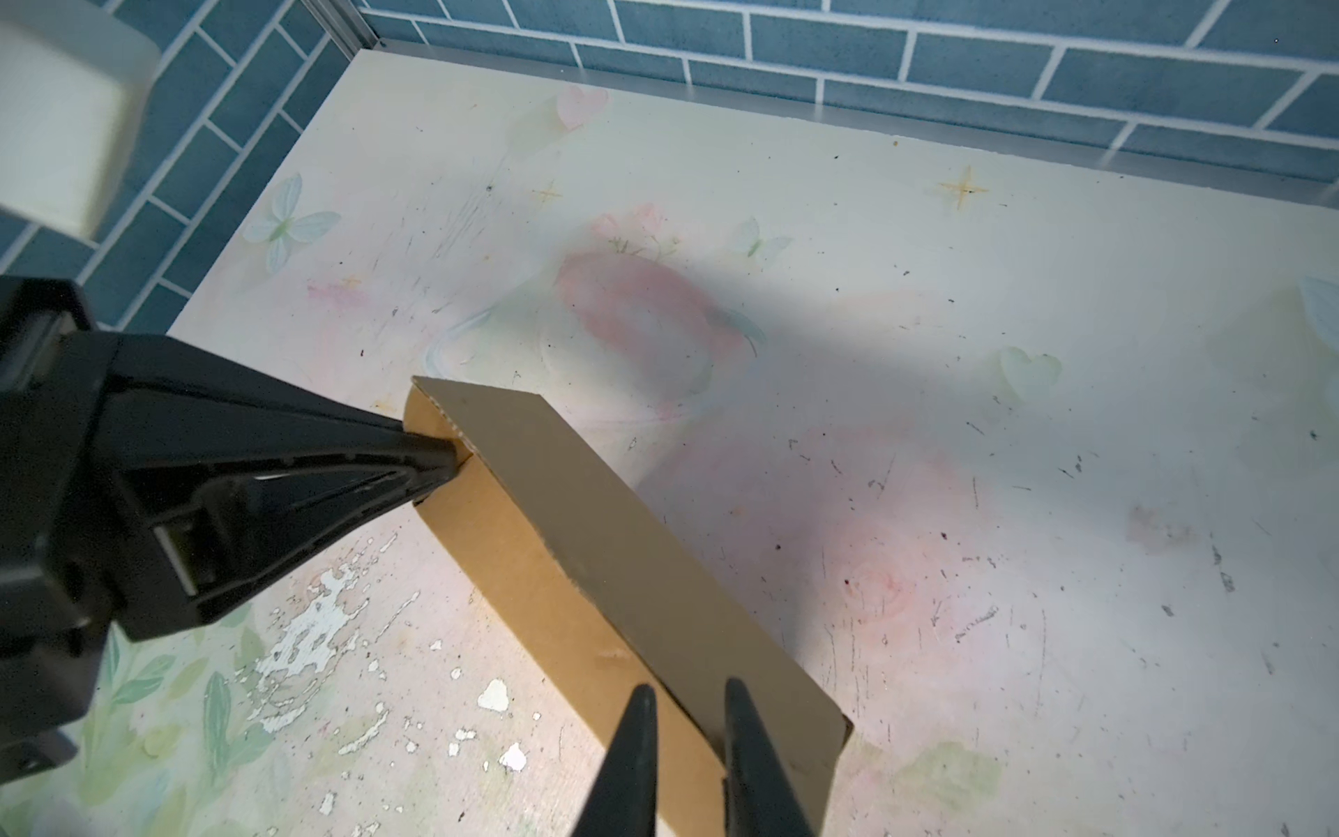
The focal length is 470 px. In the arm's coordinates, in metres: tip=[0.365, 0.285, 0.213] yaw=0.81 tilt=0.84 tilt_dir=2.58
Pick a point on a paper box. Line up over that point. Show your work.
Paper box: at (607, 600)
Where the gripper would land: (690, 697)
Error right in the picture ≈ -0.019 m
Error up in the picture ≈ 0.020 m
Picture right, in the arm's axes = (cos(yaw), sin(yaw)) = (cos(0.81), sin(0.81)) = (0.689, 0.724)
Picture up, in the arm's axes = (-sin(yaw), cos(yaw)) = (-0.724, 0.689)
Move = error right × picture right + error up × picture up = -0.019 × (0.689, 0.724) + 0.020 × (-0.724, 0.689) = (-0.028, 0.000) m
Target = tip + move = (0.365, 0.285) + (-0.028, 0.000) = (0.337, 0.285) m
Distance to move = √((-0.028)² + 0.000²) = 0.028 m
Lined up already (within 0.02 m)? 0.028 ≥ 0.02, so no
